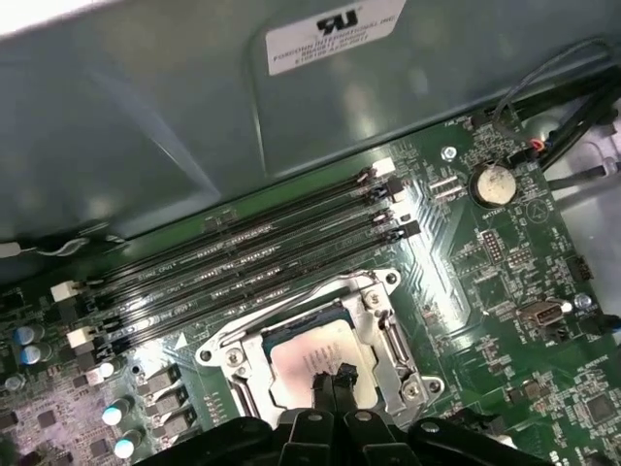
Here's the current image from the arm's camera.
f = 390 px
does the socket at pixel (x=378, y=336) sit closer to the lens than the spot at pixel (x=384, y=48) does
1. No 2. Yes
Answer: 1
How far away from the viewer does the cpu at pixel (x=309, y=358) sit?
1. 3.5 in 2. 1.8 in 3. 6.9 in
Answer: 3
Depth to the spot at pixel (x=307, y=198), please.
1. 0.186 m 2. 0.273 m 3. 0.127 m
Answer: 1
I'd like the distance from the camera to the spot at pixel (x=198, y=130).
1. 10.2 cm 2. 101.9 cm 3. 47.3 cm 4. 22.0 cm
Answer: 1
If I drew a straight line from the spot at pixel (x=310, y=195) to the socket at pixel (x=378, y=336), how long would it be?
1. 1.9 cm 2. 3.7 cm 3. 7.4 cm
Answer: 3
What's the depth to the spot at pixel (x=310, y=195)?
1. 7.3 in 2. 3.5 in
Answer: 1
